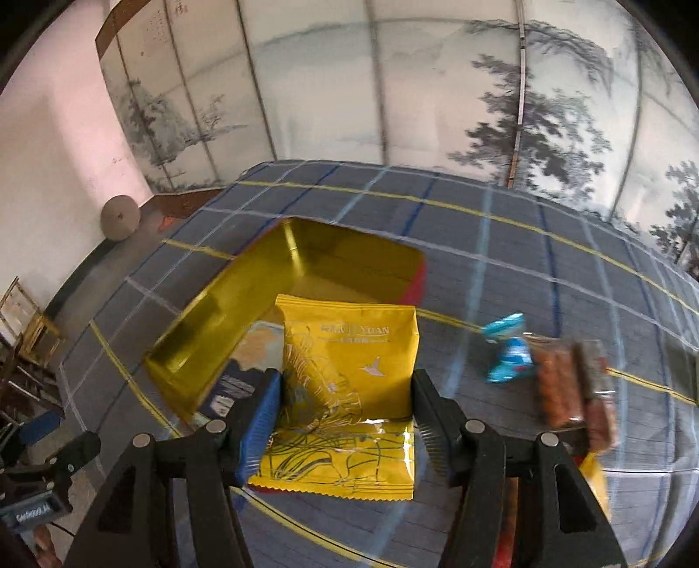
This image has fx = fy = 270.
Question: between the small blue wrapped sweet seen at <509, 350> and the yellow snack packet seen at <347, 385> which is further from camera
Answer: the small blue wrapped sweet

Question: Compared to the spot at <410, 320>, how much farther from the lens is the spot at <456, 343>?
Answer: 10.1 cm

Question: Am I right that the spot at <487, 395> is closer to the camera than the spot at <430, 88>, or not? True or false?
Answer: true

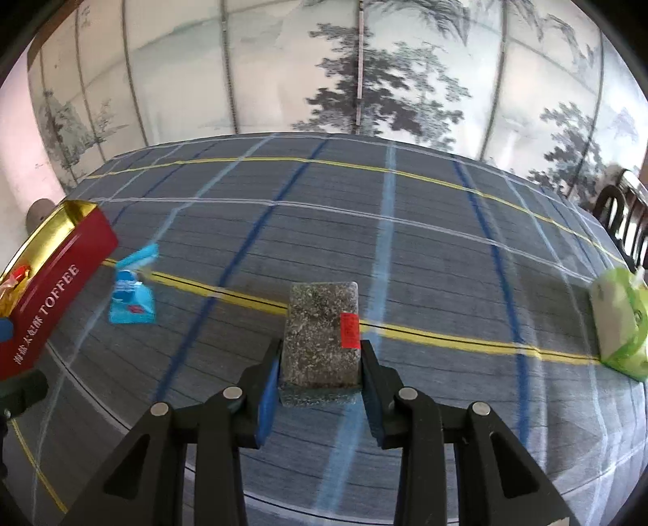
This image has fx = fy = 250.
Question: between the spot at <228, 224> and the spot at <463, 358> which is further from camera
Answer: the spot at <228, 224>

Question: Compared to the spot at <146, 373>, how much farther from the lens is the grey plaid tablecloth seen at <425, 250>?
Answer: 6.6 cm

Question: Am I right that the spot at <329, 150> is closer to the camera than the speckled grey snack block seen at <322, 335>, or not? True or false?
Answer: false

